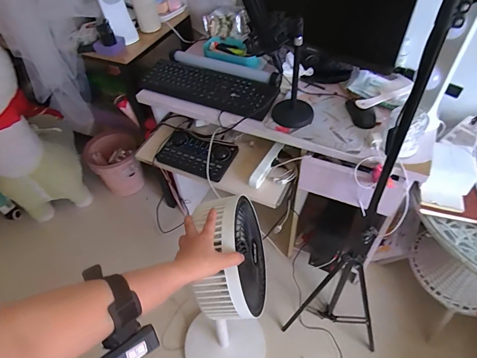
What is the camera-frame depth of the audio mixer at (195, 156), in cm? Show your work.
Edge pixels: (163, 145), (230, 165)
True size parallel to the image plane ≈ 21.3 cm
Size in the image = √((230 − 163)² + (165 − 145)²) = 70 px
Focal length ≈ 320 px
Distance from the camera = focal length × true size ÷ size in the image = 320 × 21.3 ÷ 70 = 97.4 cm
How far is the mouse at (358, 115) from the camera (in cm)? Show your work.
Edge pixels: (345, 101), (376, 125)
True size parallel to the image plane ≈ 10.3 cm
Size in the image = √((376 − 345)² + (125 − 101)²) = 39 px
Distance from the camera = focal length × true size ÷ size in the image = 320 × 10.3 ÷ 39 = 84.5 cm
